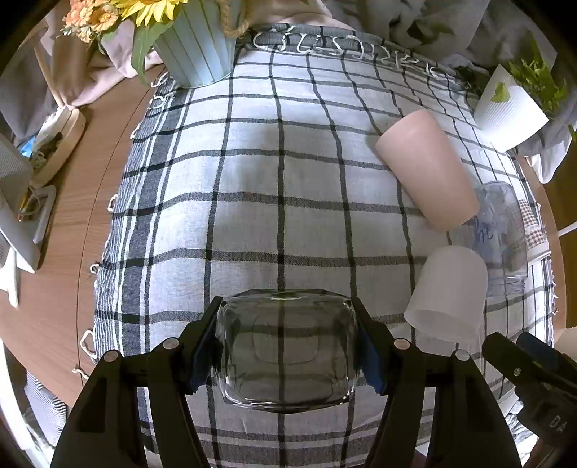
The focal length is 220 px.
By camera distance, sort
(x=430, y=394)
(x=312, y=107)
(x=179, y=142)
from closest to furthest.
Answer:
(x=430, y=394)
(x=179, y=142)
(x=312, y=107)

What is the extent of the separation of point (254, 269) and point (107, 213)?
0.185 meters

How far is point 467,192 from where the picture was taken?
0.143 meters

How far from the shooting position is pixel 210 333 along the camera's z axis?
8.4 centimetres

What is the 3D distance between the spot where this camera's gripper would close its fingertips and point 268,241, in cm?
6.4

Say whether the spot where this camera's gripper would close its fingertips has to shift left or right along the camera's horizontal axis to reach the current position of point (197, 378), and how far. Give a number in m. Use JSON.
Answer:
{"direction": "left", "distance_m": 0.032}

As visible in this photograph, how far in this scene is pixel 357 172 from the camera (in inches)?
8.05

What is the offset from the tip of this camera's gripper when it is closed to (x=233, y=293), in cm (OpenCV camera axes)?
(-4.1, 0.4, 3.8)

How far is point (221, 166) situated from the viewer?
0.653 feet

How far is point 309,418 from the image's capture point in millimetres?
140

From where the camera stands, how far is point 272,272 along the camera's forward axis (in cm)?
17.4

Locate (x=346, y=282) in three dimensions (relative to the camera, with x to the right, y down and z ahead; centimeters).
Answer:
(4.9, 3.1, 17.4)

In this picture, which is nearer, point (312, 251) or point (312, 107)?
point (312, 251)

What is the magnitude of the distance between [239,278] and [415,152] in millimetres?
180

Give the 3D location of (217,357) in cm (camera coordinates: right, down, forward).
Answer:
(-2.9, 4.8, 8.2)

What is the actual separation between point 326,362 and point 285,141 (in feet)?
0.668

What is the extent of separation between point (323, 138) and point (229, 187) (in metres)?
0.112

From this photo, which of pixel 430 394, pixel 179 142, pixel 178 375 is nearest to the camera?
pixel 178 375

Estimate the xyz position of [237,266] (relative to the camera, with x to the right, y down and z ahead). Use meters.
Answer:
(-0.039, 0.018, 0.174)

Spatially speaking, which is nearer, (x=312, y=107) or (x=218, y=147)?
(x=218, y=147)

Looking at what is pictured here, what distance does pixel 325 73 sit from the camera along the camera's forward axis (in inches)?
10.19

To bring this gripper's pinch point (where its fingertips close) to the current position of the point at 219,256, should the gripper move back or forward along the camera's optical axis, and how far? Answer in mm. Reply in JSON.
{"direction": "forward", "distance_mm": 45}

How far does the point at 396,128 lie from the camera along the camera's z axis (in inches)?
5.99

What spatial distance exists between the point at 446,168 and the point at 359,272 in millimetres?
120

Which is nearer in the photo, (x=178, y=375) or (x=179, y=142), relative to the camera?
(x=178, y=375)

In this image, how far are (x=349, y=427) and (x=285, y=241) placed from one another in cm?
17.4

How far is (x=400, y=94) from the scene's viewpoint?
25.5 centimetres
